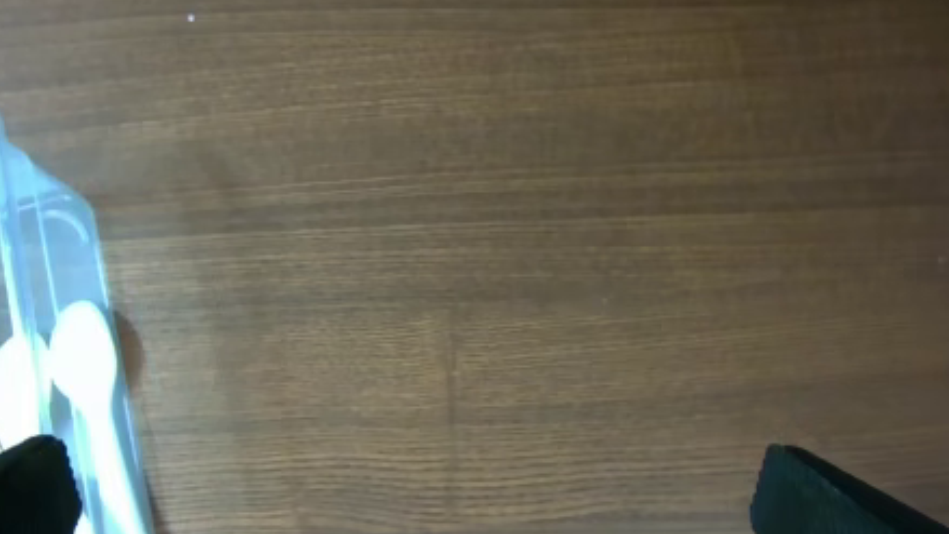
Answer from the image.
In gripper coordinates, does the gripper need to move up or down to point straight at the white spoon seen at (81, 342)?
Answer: Move the gripper down.
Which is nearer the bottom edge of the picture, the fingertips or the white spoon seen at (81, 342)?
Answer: The fingertips are nearer the bottom of the picture than the white spoon seen at (81, 342).
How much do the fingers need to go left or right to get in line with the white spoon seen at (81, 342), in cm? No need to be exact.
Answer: Around 17 cm left.
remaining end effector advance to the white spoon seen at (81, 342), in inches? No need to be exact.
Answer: Close to 9 in.
